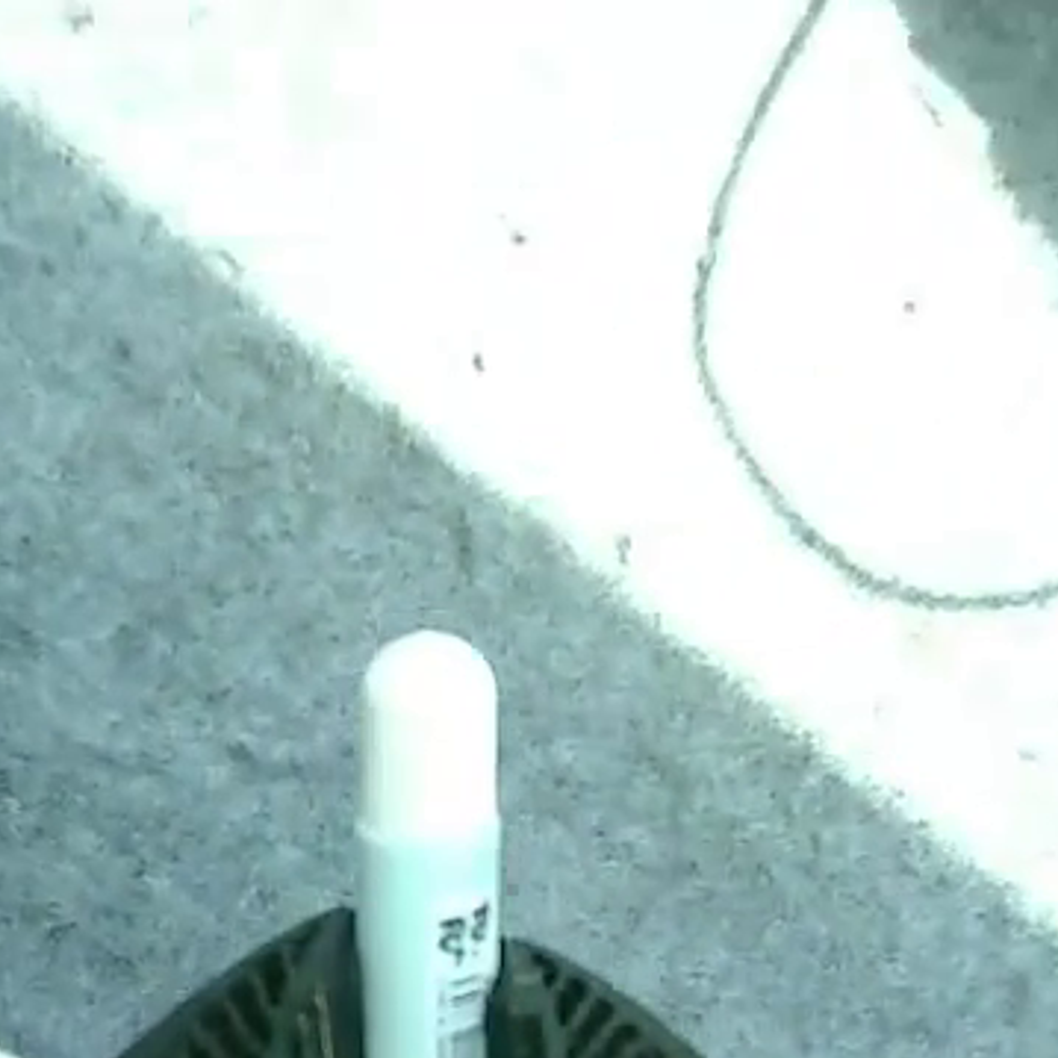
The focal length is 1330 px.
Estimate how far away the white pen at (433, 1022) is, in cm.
12.1
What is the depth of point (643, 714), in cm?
21.2
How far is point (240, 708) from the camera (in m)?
0.205
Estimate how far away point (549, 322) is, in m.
0.205
